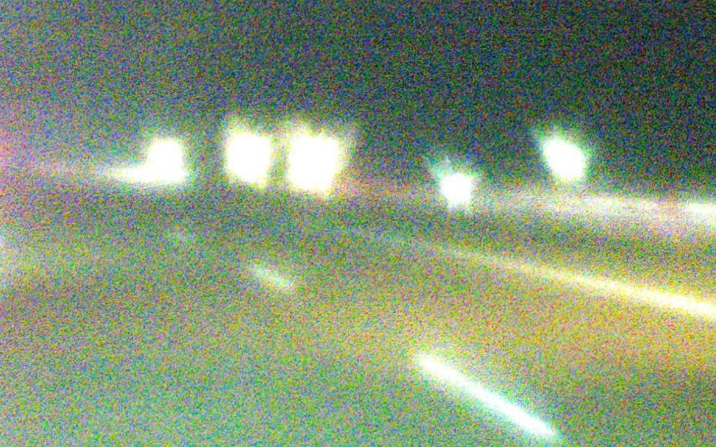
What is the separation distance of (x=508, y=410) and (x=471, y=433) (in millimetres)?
2190

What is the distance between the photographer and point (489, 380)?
1820cm

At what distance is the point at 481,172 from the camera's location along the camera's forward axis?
64.7m

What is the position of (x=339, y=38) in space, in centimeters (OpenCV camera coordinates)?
(-21, -208, 3040)

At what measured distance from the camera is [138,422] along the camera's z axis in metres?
15.4

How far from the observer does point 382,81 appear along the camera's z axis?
30.4 m

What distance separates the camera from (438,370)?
766 inches

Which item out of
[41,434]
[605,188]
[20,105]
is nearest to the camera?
[41,434]

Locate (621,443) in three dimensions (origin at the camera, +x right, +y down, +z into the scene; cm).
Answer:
(140, 117, 1450)

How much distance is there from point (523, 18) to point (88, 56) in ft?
16.0

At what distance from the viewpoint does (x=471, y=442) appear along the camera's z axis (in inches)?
580

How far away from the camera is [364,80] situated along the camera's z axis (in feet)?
99.3

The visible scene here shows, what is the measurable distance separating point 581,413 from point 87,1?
14880 millimetres

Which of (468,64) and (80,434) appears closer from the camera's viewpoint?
(80,434)

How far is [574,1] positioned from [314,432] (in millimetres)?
15976

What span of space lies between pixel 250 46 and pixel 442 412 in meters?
13.9

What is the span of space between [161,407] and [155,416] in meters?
0.48

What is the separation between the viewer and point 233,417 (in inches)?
628

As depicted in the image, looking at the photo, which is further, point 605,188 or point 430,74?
point 605,188

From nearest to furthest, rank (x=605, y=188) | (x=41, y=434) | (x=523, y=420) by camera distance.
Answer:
(x=41, y=434)
(x=523, y=420)
(x=605, y=188)

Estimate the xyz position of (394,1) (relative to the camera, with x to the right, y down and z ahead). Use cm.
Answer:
(40, -247, 3021)

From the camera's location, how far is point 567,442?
49.2ft
